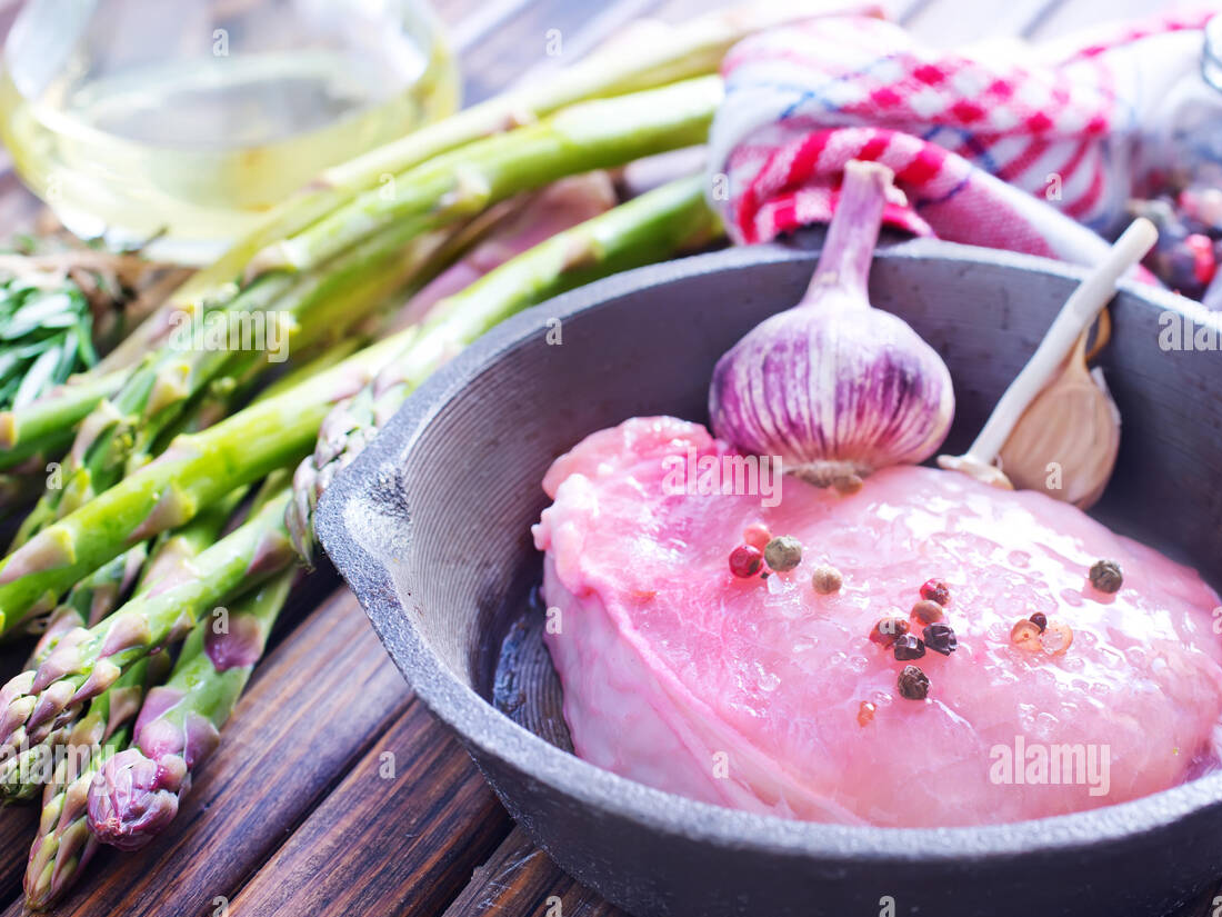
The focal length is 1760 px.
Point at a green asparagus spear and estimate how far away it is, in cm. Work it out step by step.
Position in the image: (509, 167)
Edges: (253, 262), (721, 92)
Span in pixels = √((721 − 253)² + (262 − 92)²) = 498 px
Physical span ≈ 12.4 cm
Depth = focal length × physical span / span in pixels = 1760 × 12.4 / 498 = 43.8 cm
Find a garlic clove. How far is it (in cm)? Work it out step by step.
Position in the image: (1070, 396)
Edges: (1012, 486), (1140, 217)
Span in pixels = √((1140 − 1012)² + (486 − 217)²) = 298 px
Physical span ≈ 6.1 cm
Depth = focal length × physical span / span in pixels = 1760 × 6.1 / 298 = 36.0 cm
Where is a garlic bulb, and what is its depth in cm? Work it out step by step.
Position in the image: (835, 365)
Edges: (814, 484), (872, 162)
Span in pixels = √((872 − 814)² + (484 − 162)²) = 327 px
Physical span ≈ 6.5 cm
Depth = focal length × physical span / span in pixels = 1760 × 6.5 / 327 = 35.0 cm
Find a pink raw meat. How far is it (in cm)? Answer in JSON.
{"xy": [817, 660], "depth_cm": 31.1}
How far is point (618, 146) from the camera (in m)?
0.447
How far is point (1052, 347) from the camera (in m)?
0.358
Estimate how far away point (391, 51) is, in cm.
48.2
